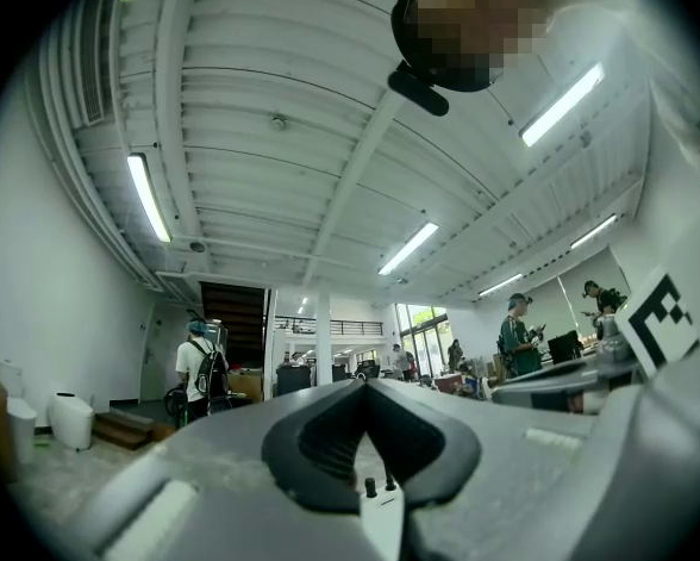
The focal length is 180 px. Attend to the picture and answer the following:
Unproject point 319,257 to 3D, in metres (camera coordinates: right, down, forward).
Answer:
(-0.425, -0.317, 2.510)

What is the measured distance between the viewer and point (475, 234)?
2.204 metres

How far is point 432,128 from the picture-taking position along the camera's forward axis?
4.027ft

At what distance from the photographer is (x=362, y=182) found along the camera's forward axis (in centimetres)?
175.2

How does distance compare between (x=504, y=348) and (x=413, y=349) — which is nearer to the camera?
(x=504, y=348)

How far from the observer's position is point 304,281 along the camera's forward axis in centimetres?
312.5

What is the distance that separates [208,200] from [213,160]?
54.3 centimetres

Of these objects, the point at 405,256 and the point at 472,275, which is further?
the point at 472,275

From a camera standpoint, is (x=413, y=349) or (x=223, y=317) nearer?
(x=223, y=317)

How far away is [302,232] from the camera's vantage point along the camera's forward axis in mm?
2357

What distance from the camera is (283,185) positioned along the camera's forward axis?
5.644 feet

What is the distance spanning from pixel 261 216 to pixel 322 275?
1590 millimetres

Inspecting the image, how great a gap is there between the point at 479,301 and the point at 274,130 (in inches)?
249.27

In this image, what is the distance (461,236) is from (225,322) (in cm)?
465.8

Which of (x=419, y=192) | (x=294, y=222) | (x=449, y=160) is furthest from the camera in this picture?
(x=294, y=222)

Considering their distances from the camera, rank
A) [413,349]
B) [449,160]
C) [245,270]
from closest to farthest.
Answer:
[449,160], [245,270], [413,349]

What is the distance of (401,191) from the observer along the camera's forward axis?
184.1cm

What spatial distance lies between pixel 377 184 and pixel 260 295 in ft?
10.043

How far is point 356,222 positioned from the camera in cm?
224.3

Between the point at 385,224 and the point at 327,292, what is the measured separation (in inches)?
67.43

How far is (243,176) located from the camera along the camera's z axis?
1566 millimetres

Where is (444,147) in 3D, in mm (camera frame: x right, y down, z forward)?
(874, -1285, 1371)

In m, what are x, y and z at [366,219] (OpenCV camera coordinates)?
(0.198, -0.770, 2.218)
